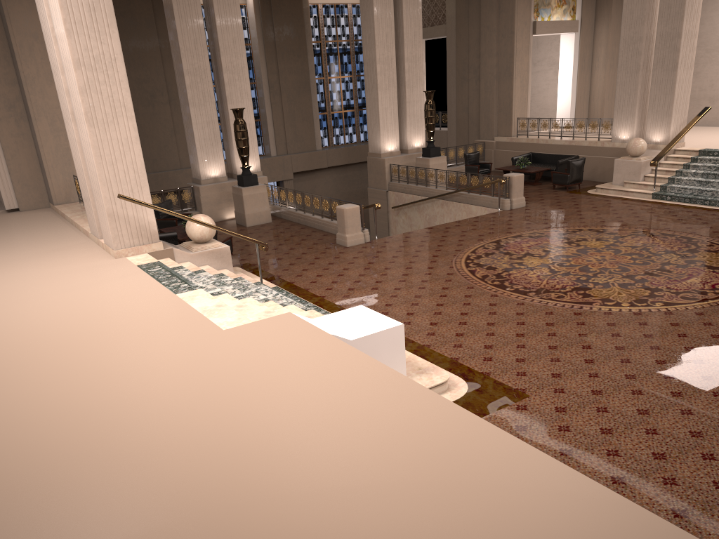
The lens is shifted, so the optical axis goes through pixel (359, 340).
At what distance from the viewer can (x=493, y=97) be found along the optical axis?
68.4 feet

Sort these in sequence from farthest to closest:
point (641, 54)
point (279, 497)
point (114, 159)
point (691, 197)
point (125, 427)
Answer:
point (641, 54) > point (691, 197) > point (114, 159) > point (125, 427) > point (279, 497)

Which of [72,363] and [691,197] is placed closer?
[72,363]

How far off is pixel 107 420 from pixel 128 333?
74.1 inches

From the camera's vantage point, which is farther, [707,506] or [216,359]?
[216,359]

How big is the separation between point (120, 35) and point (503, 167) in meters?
13.1

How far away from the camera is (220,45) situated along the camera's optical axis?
611 inches

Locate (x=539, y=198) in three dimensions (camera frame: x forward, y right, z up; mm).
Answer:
(16323, 4752, 3736)

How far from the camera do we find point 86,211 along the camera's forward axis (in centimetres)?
1053

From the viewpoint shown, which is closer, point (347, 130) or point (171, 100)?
point (171, 100)

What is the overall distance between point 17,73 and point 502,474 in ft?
46.2

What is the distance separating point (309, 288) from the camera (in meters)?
10.6

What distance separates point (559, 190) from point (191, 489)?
15.8m

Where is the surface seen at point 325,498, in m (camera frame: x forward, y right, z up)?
(3.65, -0.20, -0.93)

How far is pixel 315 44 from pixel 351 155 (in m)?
4.44

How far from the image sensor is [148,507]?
12.1 ft

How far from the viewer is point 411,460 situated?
3948 millimetres

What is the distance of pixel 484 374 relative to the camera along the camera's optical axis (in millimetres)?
7131

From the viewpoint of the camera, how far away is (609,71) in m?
22.5

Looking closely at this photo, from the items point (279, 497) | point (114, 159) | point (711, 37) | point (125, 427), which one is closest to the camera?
point (279, 497)

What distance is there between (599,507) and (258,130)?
76.7ft

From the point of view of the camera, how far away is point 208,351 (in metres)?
5.83

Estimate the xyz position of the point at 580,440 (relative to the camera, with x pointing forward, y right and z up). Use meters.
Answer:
(5.75, 2.05, -0.93)
